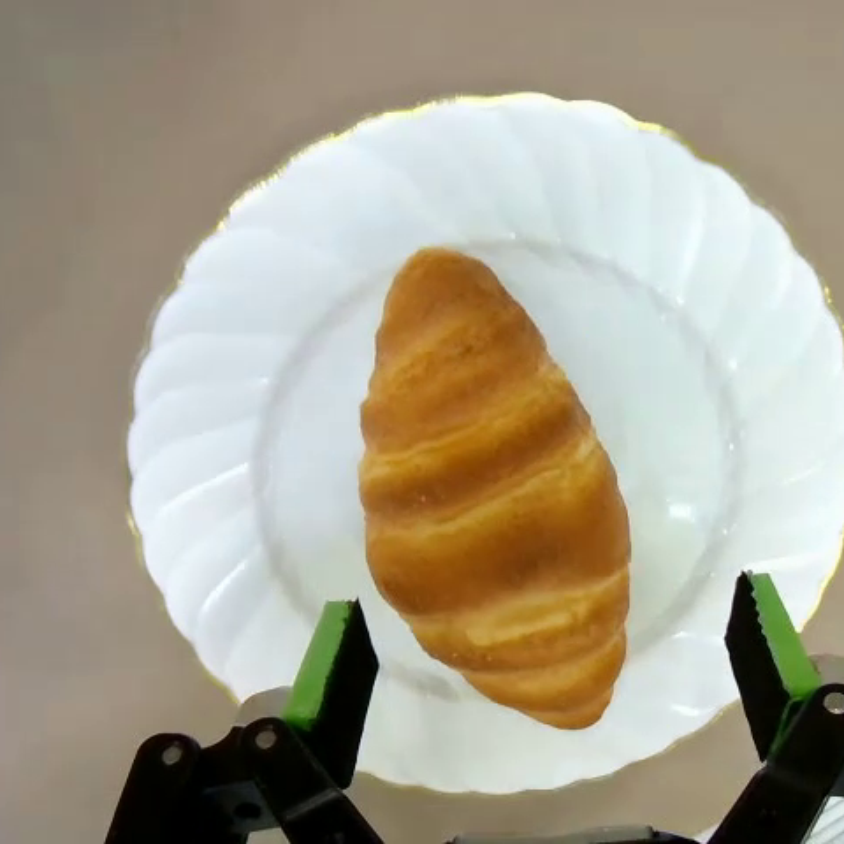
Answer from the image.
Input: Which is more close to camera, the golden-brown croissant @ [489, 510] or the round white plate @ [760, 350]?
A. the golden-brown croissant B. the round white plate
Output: A. the golden-brown croissant
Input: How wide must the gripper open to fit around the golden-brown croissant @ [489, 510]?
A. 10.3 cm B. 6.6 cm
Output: B. 6.6 cm
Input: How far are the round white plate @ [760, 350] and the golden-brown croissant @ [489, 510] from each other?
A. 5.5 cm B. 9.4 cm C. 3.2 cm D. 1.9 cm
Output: B. 9.4 cm
